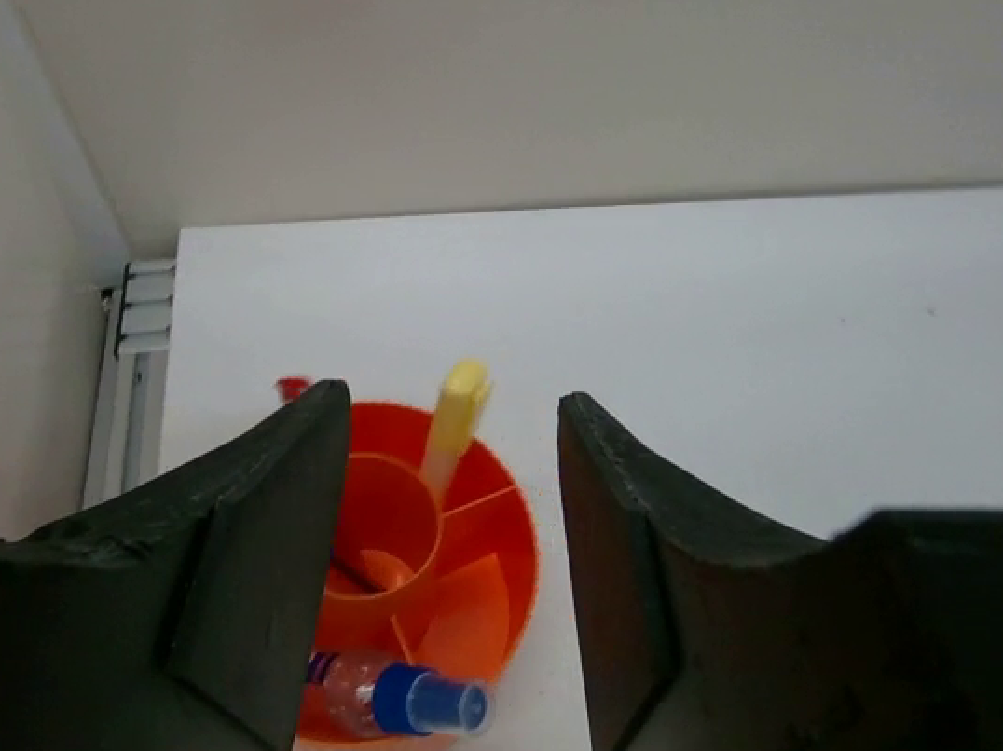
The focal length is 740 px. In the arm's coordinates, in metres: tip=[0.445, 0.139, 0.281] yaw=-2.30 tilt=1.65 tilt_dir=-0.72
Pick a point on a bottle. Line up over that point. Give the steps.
Bottle: pixel (377, 694)
Going straight down, the gripper lands at: (426, 664)
Error right in the image ≈ -0.017 m
Error up in the image ≈ -0.008 m
Image right, in the arm's axes = (cos(yaw), sin(yaw)) = (cos(-2.30), sin(-2.30)) = (-0.666, -0.746)
Image up, in the arm's axes = (-sin(yaw), cos(yaw)) = (0.746, -0.666)
Move = error right × image right + error up × image up = -0.017 × (-0.666, -0.746) + (-0.008) × (0.746, -0.666) = (0.005, 0.018) m
Target = tip + move = (0.445, 0.139) + (0.005, 0.018) = (0.450, 0.157) m
Length of the move = √(0.005² + 0.018²) = 0.019 m
Lined up before moving (within 0.02 m)? 0.019 < 0.02, so yes
